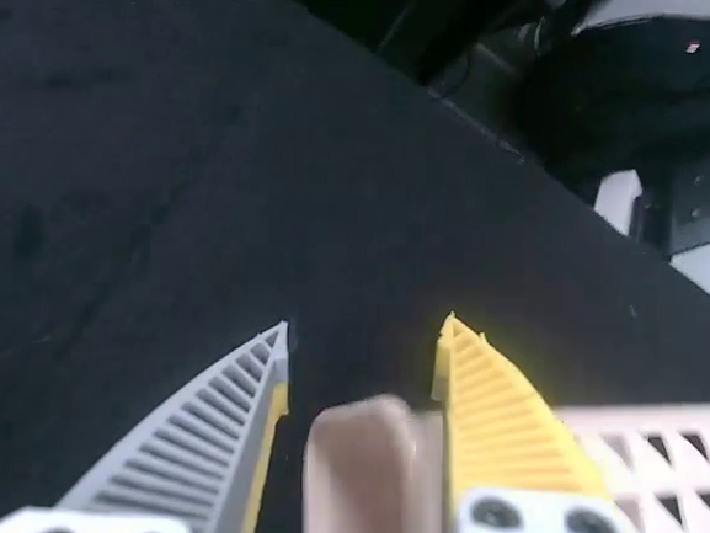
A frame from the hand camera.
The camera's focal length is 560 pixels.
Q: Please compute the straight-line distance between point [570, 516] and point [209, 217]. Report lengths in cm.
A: 15.2 cm.
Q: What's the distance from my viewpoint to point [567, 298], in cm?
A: 24.8 cm.
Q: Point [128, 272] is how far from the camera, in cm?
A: 17.9 cm.
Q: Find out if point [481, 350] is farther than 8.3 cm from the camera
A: Yep.
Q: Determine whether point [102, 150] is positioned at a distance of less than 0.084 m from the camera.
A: Nope.
